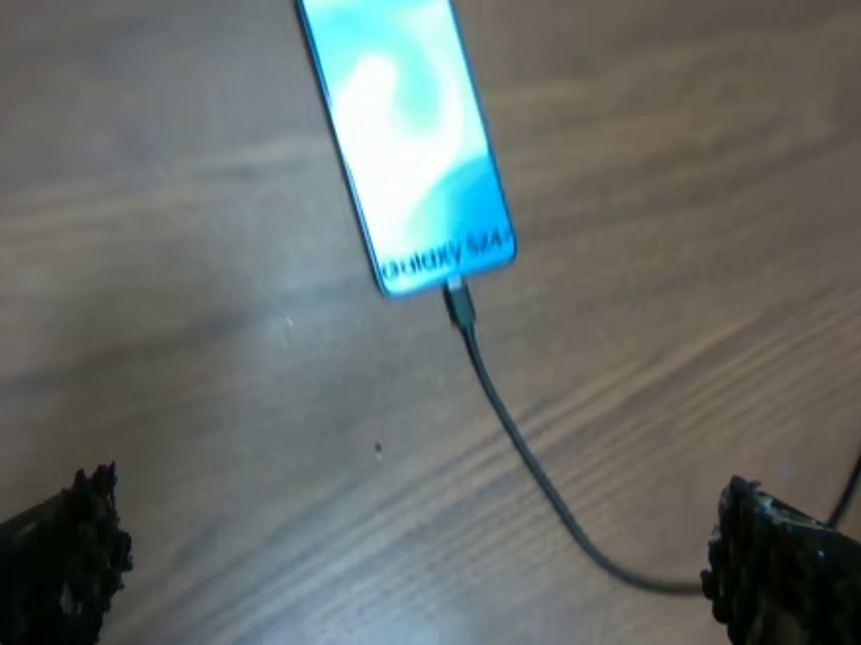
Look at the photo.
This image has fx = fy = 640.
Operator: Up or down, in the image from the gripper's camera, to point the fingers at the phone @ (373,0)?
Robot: up
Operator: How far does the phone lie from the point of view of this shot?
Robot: roughly 30.5 cm
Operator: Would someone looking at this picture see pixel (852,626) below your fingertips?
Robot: yes
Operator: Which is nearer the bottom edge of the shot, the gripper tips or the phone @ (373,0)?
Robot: the gripper tips
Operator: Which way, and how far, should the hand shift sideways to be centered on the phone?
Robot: 2.3 cm to the left
